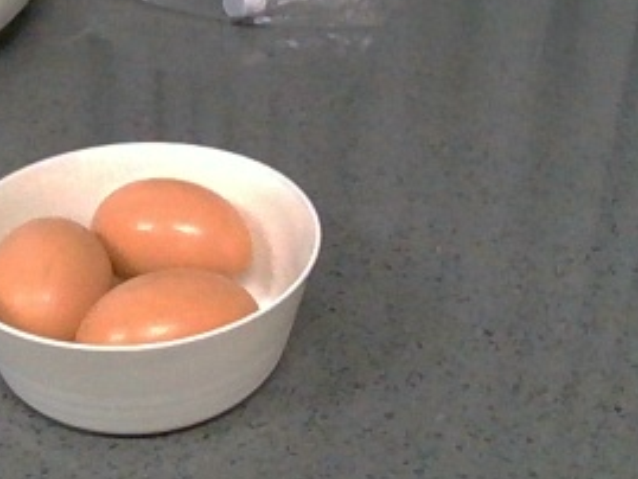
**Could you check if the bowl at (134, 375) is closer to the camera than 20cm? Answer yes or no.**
No

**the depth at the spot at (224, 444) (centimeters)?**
The depth is 28.4cm.

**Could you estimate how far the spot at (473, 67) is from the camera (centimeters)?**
54.0cm.

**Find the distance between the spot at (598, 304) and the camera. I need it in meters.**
Roughly 0.352m from the viewpoint.

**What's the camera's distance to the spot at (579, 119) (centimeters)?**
It's about 48.5cm away.

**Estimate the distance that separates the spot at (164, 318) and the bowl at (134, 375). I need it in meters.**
About 0.019m apart.

